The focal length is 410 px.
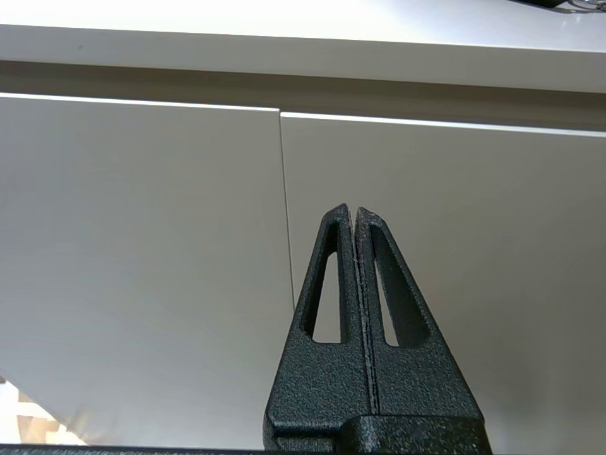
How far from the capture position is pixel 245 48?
0.263 metres

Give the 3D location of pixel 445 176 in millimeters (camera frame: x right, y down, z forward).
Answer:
(106, -38, 300)

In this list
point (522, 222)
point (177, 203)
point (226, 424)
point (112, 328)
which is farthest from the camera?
point (226, 424)

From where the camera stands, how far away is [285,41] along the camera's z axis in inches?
10.08

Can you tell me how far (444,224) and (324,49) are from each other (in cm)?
16.6

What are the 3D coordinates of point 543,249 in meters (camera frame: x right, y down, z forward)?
(0.201, 0.018, 0.331)

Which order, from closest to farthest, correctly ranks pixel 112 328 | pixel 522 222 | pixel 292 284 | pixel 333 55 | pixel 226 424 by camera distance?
pixel 333 55, pixel 522 222, pixel 292 284, pixel 112 328, pixel 226 424

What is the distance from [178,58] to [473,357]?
0.424 meters

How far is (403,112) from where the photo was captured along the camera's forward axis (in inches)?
11.02

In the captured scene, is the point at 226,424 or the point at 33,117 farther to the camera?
the point at 226,424

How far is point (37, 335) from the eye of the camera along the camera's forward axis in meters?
0.585

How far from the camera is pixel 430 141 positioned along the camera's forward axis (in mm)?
283

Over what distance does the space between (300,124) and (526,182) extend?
0.169 m

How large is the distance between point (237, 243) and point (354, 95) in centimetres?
17.7

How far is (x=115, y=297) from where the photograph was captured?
48.5 centimetres

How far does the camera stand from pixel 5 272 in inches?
18.98

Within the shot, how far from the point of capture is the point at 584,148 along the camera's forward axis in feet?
0.882

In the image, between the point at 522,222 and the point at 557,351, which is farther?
the point at 557,351

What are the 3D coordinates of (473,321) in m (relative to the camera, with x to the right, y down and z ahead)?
(0.176, 0.097, 0.412)

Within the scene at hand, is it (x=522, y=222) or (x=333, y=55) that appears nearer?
(x=333, y=55)

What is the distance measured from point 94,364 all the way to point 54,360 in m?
0.070

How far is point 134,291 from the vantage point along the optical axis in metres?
0.470

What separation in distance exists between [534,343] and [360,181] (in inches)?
11.04
